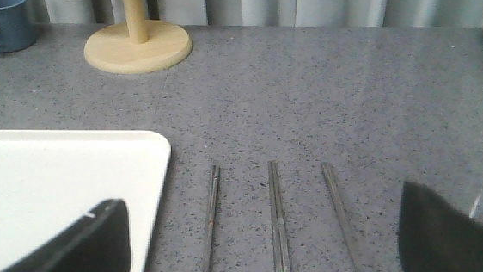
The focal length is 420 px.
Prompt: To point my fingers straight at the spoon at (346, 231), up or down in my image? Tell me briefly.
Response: Shift down, then it points at the spoon at (346, 231).

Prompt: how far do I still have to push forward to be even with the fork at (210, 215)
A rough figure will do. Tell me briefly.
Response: Close to 22 centimetres.

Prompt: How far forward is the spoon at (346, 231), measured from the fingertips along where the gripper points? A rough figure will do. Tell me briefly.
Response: It's 20 centimetres.

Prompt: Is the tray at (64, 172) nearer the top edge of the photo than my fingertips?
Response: Yes.

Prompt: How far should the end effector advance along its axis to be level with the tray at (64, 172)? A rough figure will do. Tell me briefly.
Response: About 26 centimetres along the axis.

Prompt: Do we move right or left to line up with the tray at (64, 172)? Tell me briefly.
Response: Easy: left.

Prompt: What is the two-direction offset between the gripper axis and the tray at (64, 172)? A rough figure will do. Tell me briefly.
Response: The gripper should go 19 centimetres left and 13 centimetres down.

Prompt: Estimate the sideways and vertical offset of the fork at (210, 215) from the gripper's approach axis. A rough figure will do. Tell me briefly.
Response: Shift 5 centimetres left and 14 centimetres down.

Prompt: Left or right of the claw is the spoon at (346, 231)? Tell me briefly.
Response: Right for the spoon at (346, 231).

